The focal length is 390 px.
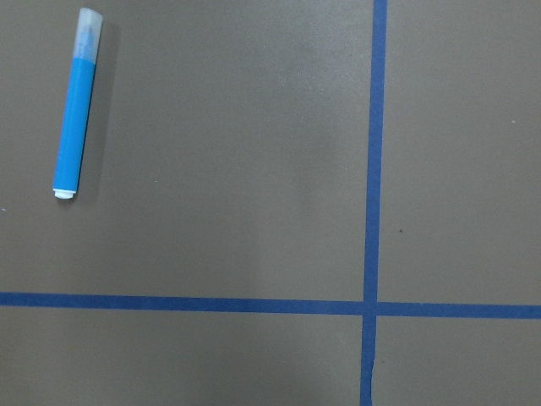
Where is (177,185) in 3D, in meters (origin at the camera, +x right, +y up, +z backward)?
(-0.068, 0.012, -0.284)

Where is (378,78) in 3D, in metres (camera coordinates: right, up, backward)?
(0.079, 0.091, -0.286)

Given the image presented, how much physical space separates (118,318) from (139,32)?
0.209m

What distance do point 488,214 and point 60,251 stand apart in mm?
314

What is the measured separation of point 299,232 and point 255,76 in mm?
118

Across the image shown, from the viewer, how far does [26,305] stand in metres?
0.282

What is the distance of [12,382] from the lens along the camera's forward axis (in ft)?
0.923

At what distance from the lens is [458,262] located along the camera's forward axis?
11.25 inches

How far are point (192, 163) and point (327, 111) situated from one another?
10.6cm

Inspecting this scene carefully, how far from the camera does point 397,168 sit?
28.6cm

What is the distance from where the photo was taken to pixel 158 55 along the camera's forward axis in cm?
28.5

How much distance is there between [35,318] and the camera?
0.282 metres

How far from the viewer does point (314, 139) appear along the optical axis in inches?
11.24

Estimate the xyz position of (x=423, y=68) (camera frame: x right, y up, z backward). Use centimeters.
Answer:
(11.3, 9.8, -28.7)

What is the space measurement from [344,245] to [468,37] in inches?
7.05

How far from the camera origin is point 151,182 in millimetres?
284

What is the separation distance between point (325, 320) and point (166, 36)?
0.238m

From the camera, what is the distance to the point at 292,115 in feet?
0.937
